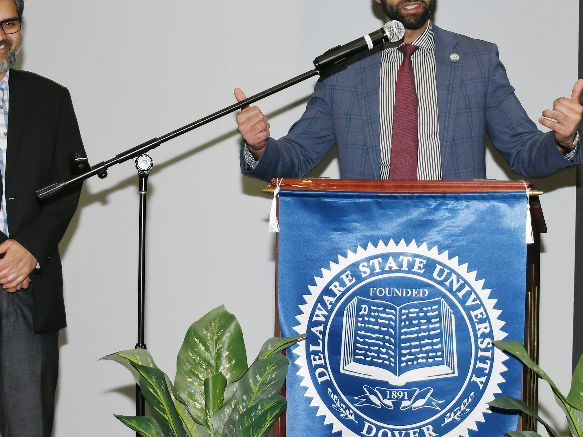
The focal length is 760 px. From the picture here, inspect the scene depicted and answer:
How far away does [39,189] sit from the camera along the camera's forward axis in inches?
104

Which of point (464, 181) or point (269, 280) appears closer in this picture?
point (464, 181)

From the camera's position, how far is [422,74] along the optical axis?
7.89 ft

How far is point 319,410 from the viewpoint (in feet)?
6.31

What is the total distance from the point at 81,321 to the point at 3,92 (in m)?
1.30

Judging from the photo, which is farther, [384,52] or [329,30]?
[329,30]

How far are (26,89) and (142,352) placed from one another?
4.01 feet

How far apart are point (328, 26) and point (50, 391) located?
72.8 inches

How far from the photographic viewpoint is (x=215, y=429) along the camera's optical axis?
6.14 ft

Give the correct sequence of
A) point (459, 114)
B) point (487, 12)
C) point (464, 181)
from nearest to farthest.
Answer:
point (464, 181), point (459, 114), point (487, 12)

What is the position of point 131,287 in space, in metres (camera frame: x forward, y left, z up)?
(3.61, 0.73, -0.32)

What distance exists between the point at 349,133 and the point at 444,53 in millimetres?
403

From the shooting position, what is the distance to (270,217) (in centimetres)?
196

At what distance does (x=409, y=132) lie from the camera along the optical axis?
237 centimetres

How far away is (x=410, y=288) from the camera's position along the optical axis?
1.85m

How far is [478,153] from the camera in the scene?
2.38m

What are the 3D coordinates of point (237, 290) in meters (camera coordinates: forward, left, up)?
(3.47, 0.24, -0.32)

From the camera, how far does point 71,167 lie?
92.4 inches

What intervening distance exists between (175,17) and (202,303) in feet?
4.27

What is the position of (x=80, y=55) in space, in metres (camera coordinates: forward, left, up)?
(3.62, 0.97, 0.76)

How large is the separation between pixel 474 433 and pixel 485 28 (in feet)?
6.38

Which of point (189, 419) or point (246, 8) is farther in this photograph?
point (246, 8)

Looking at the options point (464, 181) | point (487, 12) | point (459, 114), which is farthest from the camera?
point (487, 12)
